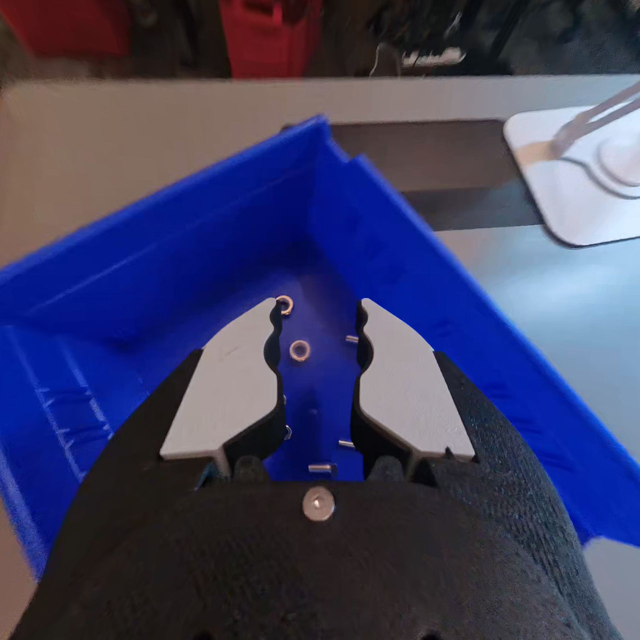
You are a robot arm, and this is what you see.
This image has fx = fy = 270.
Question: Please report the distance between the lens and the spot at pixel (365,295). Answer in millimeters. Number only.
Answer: 227

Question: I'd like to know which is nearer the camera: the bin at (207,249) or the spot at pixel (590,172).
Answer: bin at (207,249)

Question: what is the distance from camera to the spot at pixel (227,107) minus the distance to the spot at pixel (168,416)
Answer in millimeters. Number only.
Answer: 213

